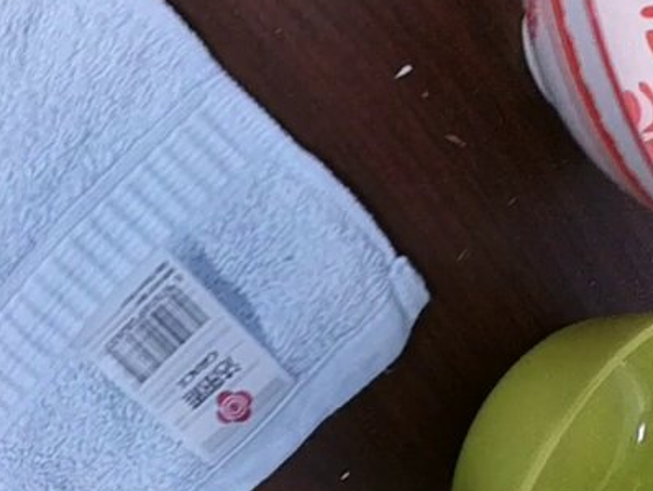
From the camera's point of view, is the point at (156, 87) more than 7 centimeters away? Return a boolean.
True
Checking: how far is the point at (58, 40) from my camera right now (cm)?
About 11.3 centimeters.
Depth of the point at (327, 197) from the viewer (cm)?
About 13.8 centimeters.
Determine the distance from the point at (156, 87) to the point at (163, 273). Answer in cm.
About 4.4 centimeters.
